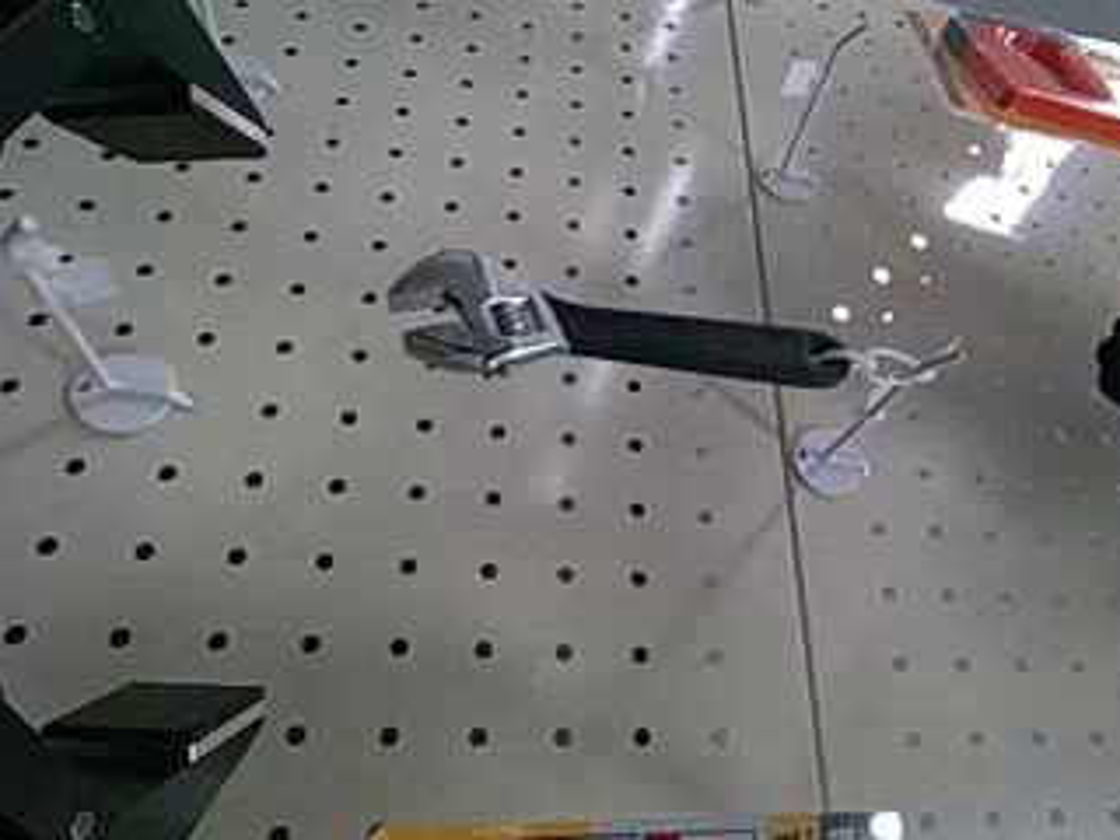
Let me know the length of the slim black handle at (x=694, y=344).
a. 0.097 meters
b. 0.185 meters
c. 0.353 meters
a

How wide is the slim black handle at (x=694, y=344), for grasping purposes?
0.018 meters

